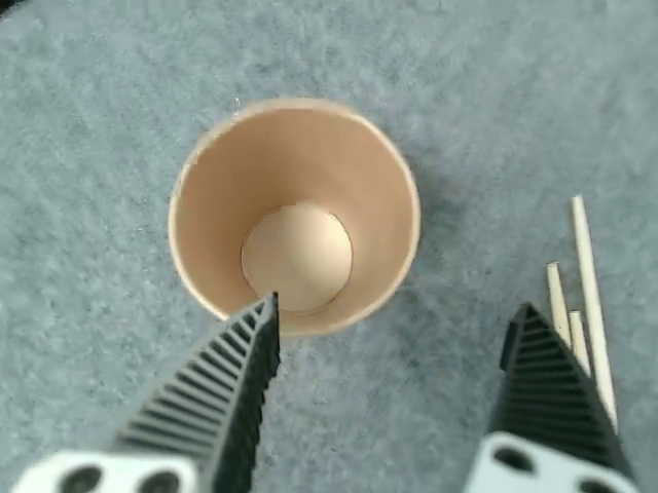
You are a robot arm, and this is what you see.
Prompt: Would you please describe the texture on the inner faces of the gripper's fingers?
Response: The gripper's fingers have a ribbed texture, with rows of parallel ridges.

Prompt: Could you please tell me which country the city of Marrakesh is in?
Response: Marrakesh is in Morocco.

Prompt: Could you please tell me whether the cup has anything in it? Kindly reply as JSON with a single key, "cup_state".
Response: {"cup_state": "empty"}

Prompt: Measure the single paper cup at [295, 195] to the grey felt-covered bench at [93, 124], straight line. (Unit: centimeters) Digits only.
Response: 10.8

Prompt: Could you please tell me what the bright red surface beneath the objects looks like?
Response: The surface is actually a bluish grey rather than bright red, and it has a mottled, felt-like look.

